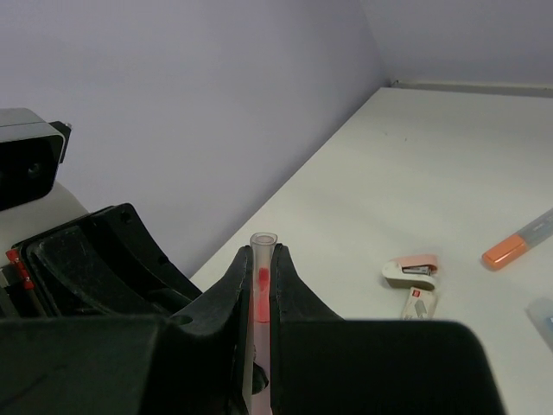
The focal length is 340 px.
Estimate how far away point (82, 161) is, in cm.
56.5
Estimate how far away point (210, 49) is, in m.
0.60
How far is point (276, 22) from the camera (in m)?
0.64
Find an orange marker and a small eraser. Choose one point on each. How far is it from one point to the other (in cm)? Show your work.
Orange marker: at (538, 229), depth: about 38.4 cm
Small eraser: at (421, 303), depth: about 39.6 cm
Difference across the image: about 15.6 cm
Depth difference = 39.6 - 38.4 = 1.2 cm
Straight-line distance = sqrt(difference across the image^2 + depth difference^2) = sqrt(15.6^2 + 1.2^2) = 15.6 cm
